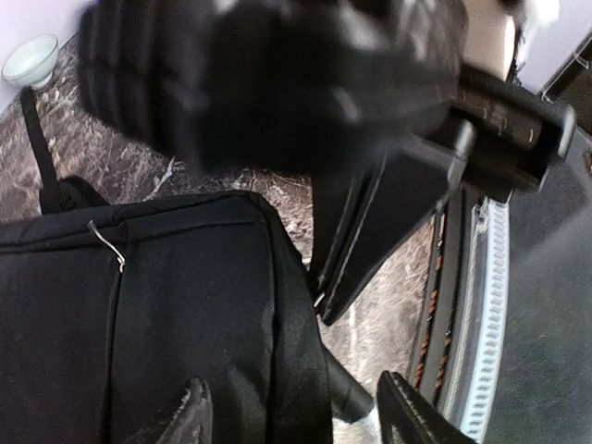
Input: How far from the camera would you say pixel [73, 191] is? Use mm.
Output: Maybe 328mm.
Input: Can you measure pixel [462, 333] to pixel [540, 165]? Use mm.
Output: Approximately 309mm.
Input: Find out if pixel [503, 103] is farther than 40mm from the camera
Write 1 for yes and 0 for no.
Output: 1
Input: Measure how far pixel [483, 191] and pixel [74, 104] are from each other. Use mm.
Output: It comes to 519mm.
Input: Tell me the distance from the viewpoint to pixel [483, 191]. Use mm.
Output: Depth: 111mm.
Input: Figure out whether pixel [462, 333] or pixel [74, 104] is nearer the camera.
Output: Pixel [462, 333].
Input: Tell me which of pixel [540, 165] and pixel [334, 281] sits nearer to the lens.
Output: Going with pixel [540, 165].
